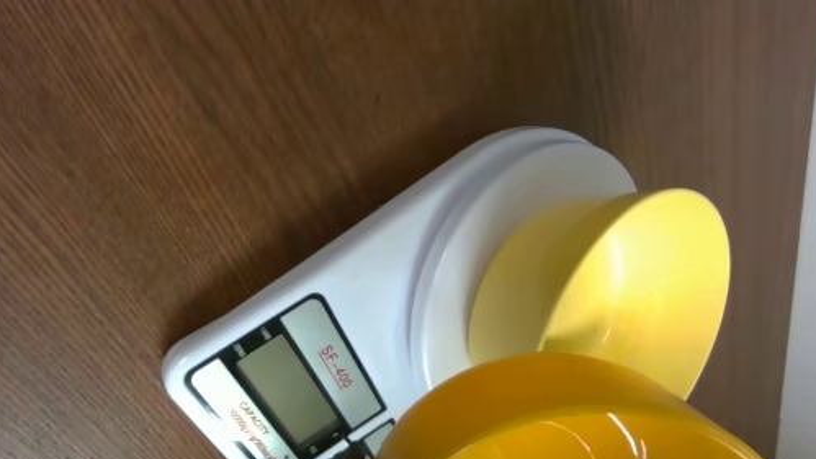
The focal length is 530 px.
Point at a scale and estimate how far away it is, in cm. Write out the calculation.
Location: (296, 378)
Edges: (218, 448), (573, 136)
Size in the image = sqrt((573 - 218)^2 + (448 - 136)^2) = 473 px
True size ≈ 19.2 cm
Depth = focal length * true size / size in the image = 530 * 19.2 / 473 = 21.5 cm
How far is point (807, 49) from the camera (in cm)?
37.8
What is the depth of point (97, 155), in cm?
15.9
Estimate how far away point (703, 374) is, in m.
0.46
